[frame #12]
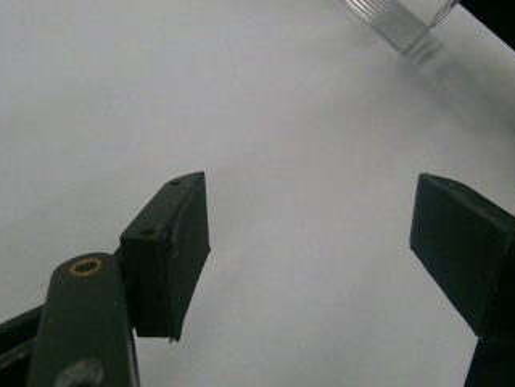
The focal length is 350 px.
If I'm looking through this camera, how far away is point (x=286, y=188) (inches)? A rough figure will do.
8 inches
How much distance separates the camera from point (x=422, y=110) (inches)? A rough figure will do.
12 inches
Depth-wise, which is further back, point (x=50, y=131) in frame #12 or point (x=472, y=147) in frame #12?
Point (x=472, y=147) in frame #12
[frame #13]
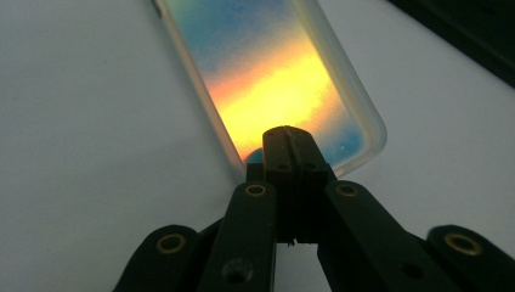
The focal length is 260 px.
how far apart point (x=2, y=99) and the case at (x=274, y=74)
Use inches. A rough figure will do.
4 inches
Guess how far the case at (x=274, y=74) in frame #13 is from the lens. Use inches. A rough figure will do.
5 inches
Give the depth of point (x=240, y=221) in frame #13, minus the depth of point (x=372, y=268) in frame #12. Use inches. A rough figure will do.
-6 inches
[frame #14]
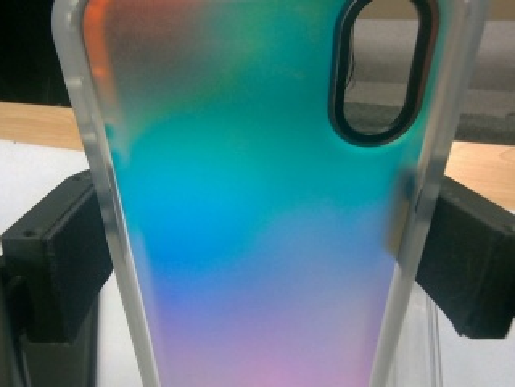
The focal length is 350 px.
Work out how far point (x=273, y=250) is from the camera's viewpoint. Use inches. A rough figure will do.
3 inches
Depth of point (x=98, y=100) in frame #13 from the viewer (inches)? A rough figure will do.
4 inches
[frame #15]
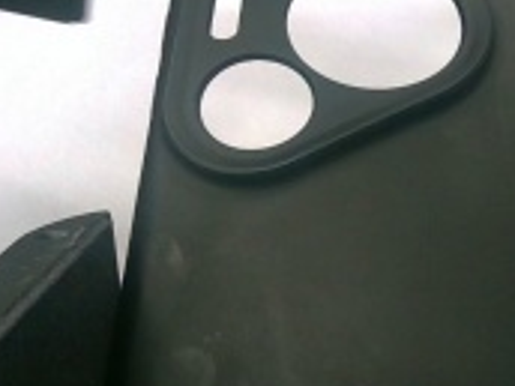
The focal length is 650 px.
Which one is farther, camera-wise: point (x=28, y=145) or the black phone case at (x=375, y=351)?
Point (x=28, y=145)
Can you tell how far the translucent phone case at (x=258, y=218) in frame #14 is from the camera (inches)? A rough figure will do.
3 inches
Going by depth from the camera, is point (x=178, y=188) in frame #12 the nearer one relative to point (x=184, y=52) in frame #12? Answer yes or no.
Yes
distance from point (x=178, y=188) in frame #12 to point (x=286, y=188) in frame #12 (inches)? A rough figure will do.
5 inches
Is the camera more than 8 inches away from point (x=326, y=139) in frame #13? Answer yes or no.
No
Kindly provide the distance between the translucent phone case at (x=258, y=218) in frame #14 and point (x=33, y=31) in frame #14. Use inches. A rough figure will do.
66 inches
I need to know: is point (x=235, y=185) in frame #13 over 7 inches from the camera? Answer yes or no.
No
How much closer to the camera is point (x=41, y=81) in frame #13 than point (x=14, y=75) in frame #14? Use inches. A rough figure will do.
48 inches
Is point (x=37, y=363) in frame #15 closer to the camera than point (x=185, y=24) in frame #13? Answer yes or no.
Yes
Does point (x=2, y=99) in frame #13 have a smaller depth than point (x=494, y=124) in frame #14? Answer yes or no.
Yes
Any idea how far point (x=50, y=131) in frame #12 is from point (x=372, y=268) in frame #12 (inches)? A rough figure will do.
7 inches
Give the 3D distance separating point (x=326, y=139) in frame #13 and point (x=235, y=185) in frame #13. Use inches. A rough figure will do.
2 inches
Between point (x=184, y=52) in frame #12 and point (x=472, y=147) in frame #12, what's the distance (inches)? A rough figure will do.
10 inches
